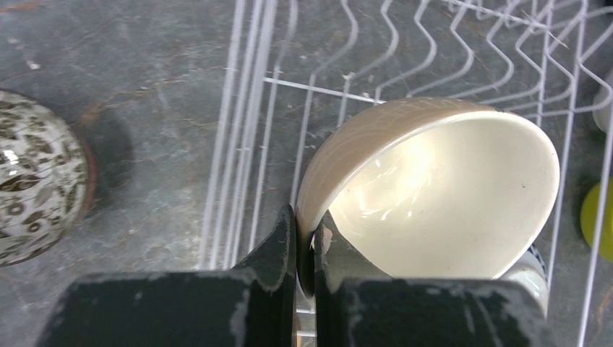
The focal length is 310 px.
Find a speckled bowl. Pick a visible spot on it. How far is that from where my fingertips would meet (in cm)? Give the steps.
Where the fingertips would meet: at (307, 213), depth ~ 14.9 cm
Speckled bowl: at (37, 177), depth ~ 24.6 cm
Ahead = object depth - fingertip depth = 24.6 - 14.9 = 9.7 cm
Right of the fingertips ~ -21.6 cm
Down from the fingertips ~ -1.6 cm
Distance = sqrt(ahead**2 + right**2 + down**2) = sqrt(9.7**2 + (-21.6)**2 + (-1.6)**2) = 23.7 cm
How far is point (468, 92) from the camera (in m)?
0.32
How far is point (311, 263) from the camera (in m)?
0.11
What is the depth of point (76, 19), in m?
0.26
